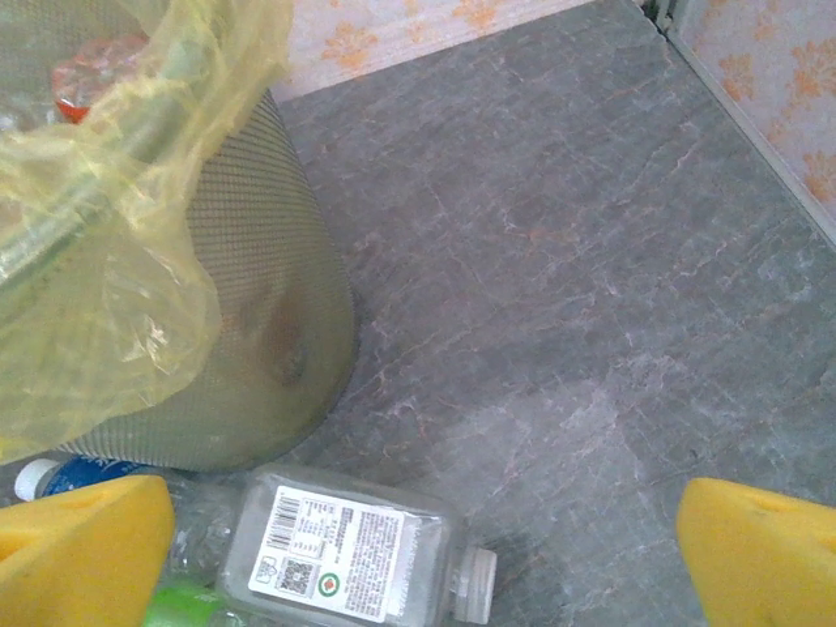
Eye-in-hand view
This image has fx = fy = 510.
**Question:** Does the end effector need a leftward or rightward shift to align with the white-labelled bottle near (341, 550)?
**Answer:** left

**Question:** How far is the white-labelled bottle near (341, 550) in front of your fingers, counting only the gripper's forward direction in m? Digits only.
**Answer:** 0.140

**Question:** Along the gripper's forward direction, how far do the fingertips have left to the bin near (250, 328) in m? Digits only.
**Answer:** 0.152

**Question:** What's the along-axis gap between the gripper tips and the blue-labelled bottle near (52, 477) in m? Digits only.
**Answer:** 0.191

**Question:** Say whether the blue-labelled bottle near (52, 477) is left of the gripper. Yes or no?
**Answer:** Yes.

**Question:** Side of the bin near (250, 328) with respect to the end effector: left or right?
**Answer:** left

